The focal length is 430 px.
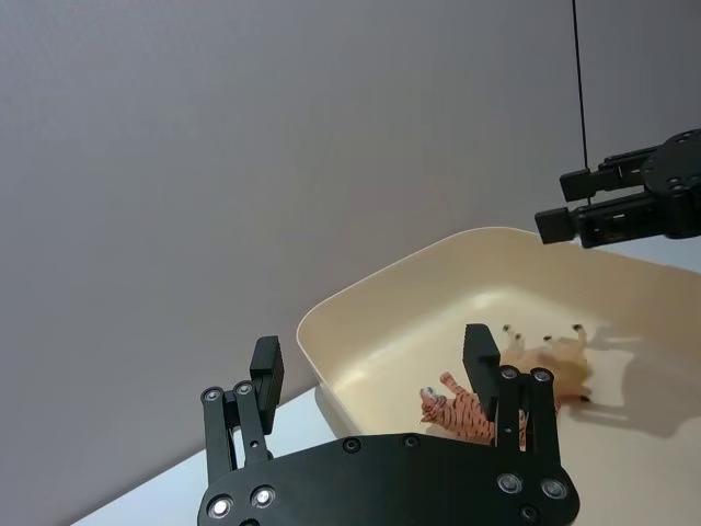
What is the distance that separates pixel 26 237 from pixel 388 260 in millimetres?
290

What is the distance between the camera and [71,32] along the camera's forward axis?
26.9 cm

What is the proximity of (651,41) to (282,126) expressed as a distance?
48.0cm

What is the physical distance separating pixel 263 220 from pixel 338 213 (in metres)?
0.070

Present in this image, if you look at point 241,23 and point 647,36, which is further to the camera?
point 647,36

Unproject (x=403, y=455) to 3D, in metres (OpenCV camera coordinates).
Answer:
(0.014, 0.054, 0.117)

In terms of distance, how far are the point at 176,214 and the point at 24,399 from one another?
0.171 meters

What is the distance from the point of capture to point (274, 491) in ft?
0.366

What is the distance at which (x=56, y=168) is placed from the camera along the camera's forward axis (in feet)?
0.928

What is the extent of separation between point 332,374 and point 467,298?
166 mm

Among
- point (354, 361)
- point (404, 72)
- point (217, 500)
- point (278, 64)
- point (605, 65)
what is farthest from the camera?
point (605, 65)

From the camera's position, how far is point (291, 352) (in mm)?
404

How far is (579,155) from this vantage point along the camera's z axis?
0.513 metres

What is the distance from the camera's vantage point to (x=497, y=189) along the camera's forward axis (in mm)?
468

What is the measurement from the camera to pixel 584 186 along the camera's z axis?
0.961 ft

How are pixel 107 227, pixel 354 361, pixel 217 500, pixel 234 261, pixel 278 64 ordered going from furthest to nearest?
pixel 354 361
pixel 234 261
pixel 278 64
pixel 107 227
pixel 217 500

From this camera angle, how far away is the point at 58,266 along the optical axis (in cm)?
29.8

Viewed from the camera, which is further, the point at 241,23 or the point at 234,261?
the point at 234,261

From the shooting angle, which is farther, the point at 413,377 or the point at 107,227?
the point at 413,377

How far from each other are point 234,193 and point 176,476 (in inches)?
9.56

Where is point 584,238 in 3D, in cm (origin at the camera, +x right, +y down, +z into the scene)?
(11.9, -0.9, 22.0)

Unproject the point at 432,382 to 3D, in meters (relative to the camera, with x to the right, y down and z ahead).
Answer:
(0.069, 0.109, 0.373)

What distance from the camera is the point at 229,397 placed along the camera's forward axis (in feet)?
0.510
